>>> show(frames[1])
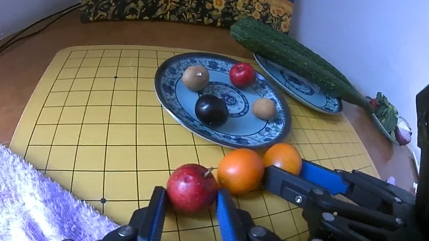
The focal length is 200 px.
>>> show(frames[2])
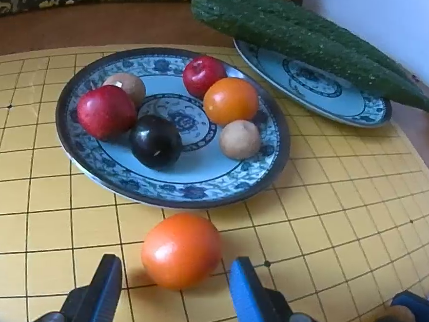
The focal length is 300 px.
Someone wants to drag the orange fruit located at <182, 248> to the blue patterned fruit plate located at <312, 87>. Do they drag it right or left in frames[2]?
right
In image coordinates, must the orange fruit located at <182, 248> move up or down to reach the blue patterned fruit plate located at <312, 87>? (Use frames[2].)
up
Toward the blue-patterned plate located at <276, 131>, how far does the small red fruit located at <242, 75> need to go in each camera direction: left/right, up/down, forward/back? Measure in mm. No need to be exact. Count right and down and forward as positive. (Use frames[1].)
[28, 62, -20]
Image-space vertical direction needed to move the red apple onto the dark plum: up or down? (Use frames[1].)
up
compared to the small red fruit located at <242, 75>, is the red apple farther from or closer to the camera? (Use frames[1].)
closer
